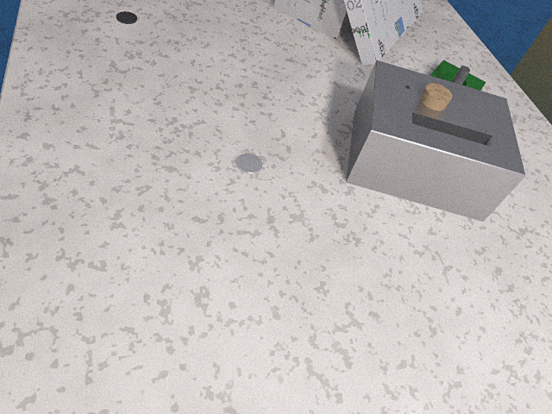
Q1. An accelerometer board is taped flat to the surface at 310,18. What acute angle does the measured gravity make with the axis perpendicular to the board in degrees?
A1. 90 degrees

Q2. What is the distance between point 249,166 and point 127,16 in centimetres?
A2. 21.2 cm

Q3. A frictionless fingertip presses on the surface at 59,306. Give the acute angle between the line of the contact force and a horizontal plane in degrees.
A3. 90 degrees

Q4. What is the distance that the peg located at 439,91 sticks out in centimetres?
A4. 0.9 cm

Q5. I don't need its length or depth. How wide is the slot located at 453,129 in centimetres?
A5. 1.4 cm

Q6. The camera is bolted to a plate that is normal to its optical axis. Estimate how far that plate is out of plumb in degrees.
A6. 50 degrees

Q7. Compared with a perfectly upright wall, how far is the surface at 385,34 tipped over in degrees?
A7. 38 degrees

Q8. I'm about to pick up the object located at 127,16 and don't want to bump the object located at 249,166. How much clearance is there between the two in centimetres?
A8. 18.9 cm

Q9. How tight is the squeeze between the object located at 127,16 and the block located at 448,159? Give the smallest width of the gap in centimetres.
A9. 22.2 cm

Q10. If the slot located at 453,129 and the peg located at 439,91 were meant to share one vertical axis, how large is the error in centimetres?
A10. 3.1 cm

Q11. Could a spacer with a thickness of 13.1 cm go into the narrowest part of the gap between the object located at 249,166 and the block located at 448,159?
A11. nope

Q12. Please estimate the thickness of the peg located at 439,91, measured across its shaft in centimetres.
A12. 2.1 cm

